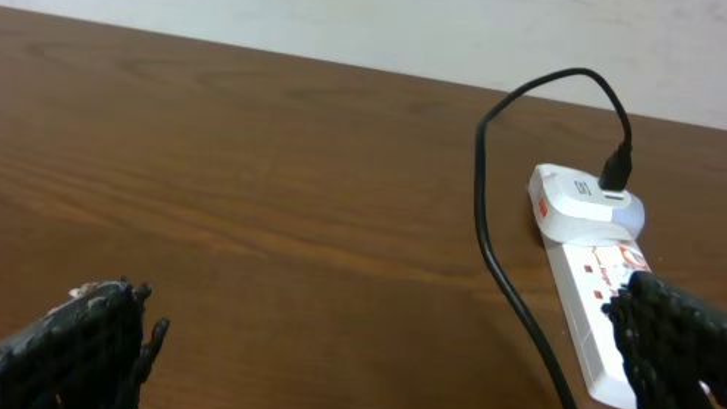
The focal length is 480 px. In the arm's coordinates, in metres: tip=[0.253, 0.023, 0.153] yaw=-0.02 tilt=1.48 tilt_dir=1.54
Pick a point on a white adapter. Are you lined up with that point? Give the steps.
White adapter: at (590, 219)
Spot straight below the gripper: below the picture
Error right in the picture ~ 0.164 m
Error up in the picture ~ 0.195 m
Picture right, in the arm's axes = (cos(yaw), sin(yaw)) = (cos(-0.02), sin(-0.02)) = (1.000, -0.020)
Picture up, in the arm's axes = (-sin(yaw), cos(yaw)) = (0.020, 1.000)
Move = error right * picture right + error up * picture up = 0.164 * (1.000, -0.020) + 0.195 * (0.020, 1.000) = (0.168, 0.192) m
New position = tip + move = (0.253, 0.023) + (0.168, 0.192) = (0.421, 0.215) m
Length of the move = sqrt(0.168**2 + 0.192**2) = 0.255 m
Lined up (within 0.02 m)? 0.255 >= 0.02, so no
